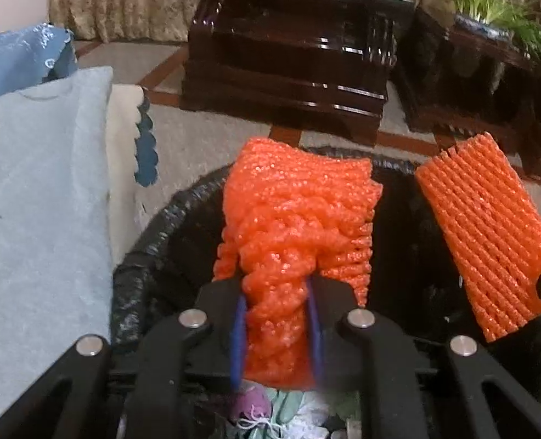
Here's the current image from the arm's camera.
Which sits further from the lens, the surface at <120, 57> or the surface at <383, 240>? Use a full sentence. -> Of the surface at <383, 240> and the surface at <120, 57>, the one sitting further away is the surface at <120, 57>.
The surface at <449, 279> and the surface at <383, 240>: distance? A rough figure will do. Use a full sentence. -> A string stretched from the surface at <449, 279> to the surface at <383, 240> would measure 3 inches.
Is the surface at <192, 247> or is the surface at <118, 167> the farther one from the camera? Use a full sentence. -> Of the two, the surface at <192, 247> and the surface at <118, 167>, the farther is the surface at <118, 167>.
ok so the surface at <449, 279> and the surface at <314, 91>, which one is further away from the camera in this shot
Use a full sentence. -> Of the surface at <449, 279> and the surface at <314, 91>, the more remote from the camera is the surface at <314, 91>.
How far is the surface at <451, 77> from where the picture was taken? A rough figure will do. Use a full sentence. -> The surface at <451, 77> sits 64 inches from the camera.
